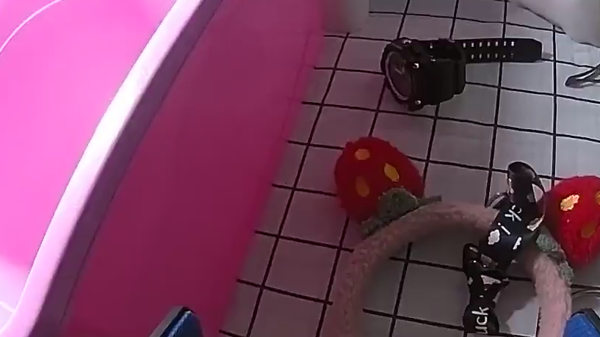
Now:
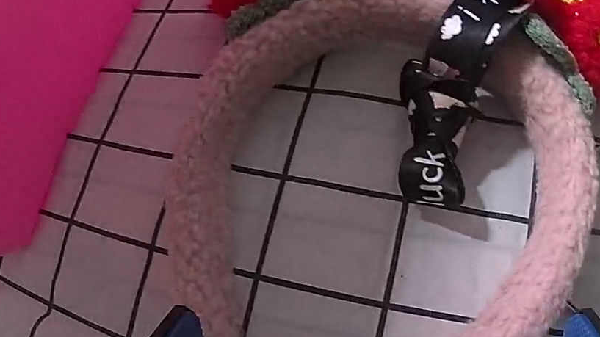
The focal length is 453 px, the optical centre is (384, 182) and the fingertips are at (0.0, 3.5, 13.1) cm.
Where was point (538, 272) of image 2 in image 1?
out of view
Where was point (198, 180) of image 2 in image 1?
[350, 324]
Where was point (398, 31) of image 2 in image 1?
[462, 230]
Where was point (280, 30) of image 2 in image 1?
[393, 234]
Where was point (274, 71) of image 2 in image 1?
[387, 254]
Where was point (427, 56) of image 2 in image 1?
[479, 249]
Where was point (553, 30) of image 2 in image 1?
[553, 236]
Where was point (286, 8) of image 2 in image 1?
[395, 220]
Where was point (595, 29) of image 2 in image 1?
[579, 228]
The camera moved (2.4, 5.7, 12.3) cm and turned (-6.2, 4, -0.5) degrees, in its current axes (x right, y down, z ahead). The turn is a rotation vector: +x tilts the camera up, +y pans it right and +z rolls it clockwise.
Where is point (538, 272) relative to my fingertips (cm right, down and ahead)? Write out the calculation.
Same point in image 1: out of view, so can't triangulate
Estimated depth ≈ 12.9 cm
Right of the camera ≈ 4.6 cm
Down from the camera ≈ 2.7 cm
Offset = (right, down, depth) - fingertips = (4.6, 2.7, 12.9) - (0.0, 3.5, 13.1) = (4.6, -0.8, -0.2) cm
Would closing now pinch that exact spot? maybe
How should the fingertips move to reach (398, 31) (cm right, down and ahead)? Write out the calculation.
Same point in image 1: (462, 230)
Lens distortion: small
Corrected for the turn = (462, 230) rotated by (6.2, -4, 0.5) degrees = (429, 181)
Disparity in y = 181 - 31 = 150 px
Pixels from centre = 181 - 182 = -1 px
Depth = (focal length · move down - pixels from centre · move ahead) / disparity = (453 · 5.7 - (-1) · 12.3) / 150 = (2582.1 - (-12.3)) / 150 = 2594.4 / 150 = 17.3 cm
Right of the camera ≈ 0.6 cm
Down from the camera ≈ -6.0 cm
Offset = (right, down, depth) - fingertips = (0.6, -6.0, 17.3) - (0.0, 3.5, 13.1) = (0.6, -9.5, 4.2) cm
Would closing now pinch that exact spot? no
